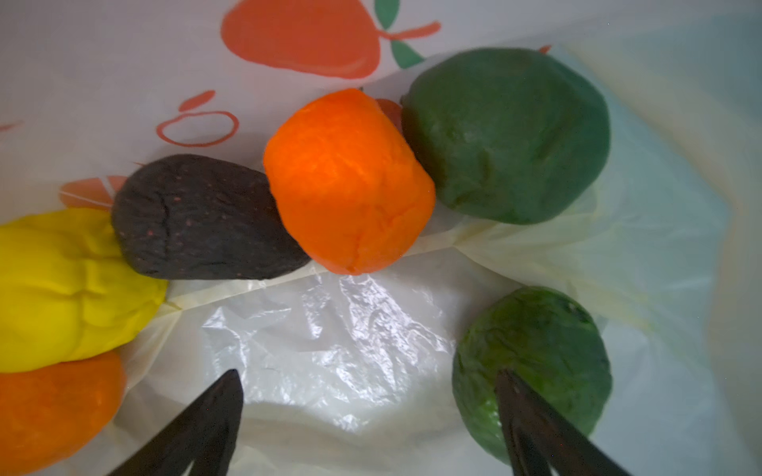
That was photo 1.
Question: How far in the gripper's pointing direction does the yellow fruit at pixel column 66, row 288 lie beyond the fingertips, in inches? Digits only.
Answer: 1.1

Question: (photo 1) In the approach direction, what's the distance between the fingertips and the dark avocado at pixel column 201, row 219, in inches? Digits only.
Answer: 1.6

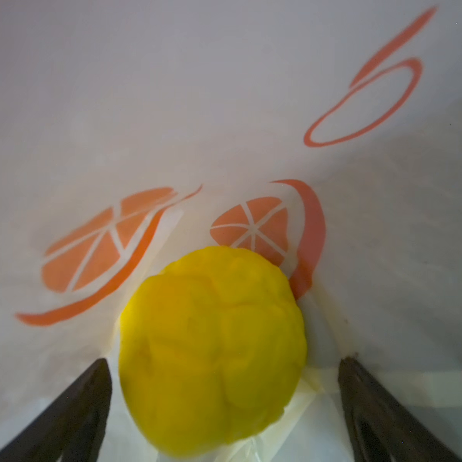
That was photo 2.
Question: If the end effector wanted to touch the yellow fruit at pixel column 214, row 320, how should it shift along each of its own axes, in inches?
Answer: left: 0.1, up: 0.9 and forward: 0.1

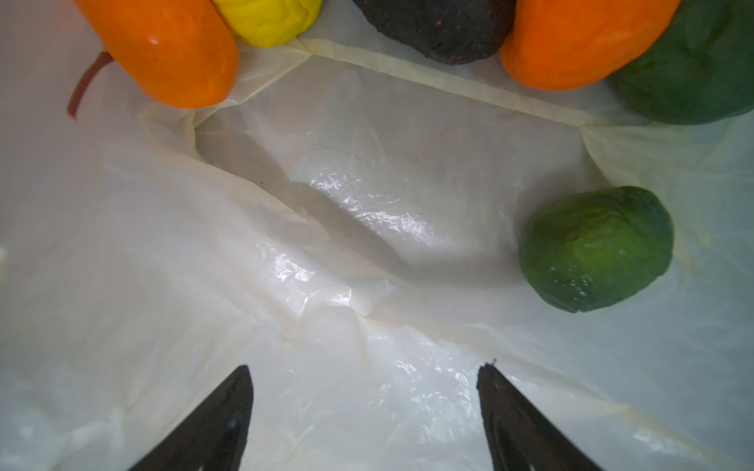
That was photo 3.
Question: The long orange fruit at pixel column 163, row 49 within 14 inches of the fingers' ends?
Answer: yes

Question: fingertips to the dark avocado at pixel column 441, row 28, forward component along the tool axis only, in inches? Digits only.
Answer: 2.7

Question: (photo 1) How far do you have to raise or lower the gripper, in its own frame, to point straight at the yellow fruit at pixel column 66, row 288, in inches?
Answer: up: 0.7

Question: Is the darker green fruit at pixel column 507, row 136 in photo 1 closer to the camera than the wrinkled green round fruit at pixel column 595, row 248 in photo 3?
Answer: yes

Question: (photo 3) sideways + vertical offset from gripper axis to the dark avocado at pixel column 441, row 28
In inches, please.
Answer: right: 1.3 and up: 4.2

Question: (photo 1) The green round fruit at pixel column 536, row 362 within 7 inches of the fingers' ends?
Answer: yes

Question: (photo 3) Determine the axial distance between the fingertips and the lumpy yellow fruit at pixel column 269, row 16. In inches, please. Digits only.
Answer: 2.9

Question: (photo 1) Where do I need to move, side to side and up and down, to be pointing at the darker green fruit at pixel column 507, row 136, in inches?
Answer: right: 1.9 and up: 2.9

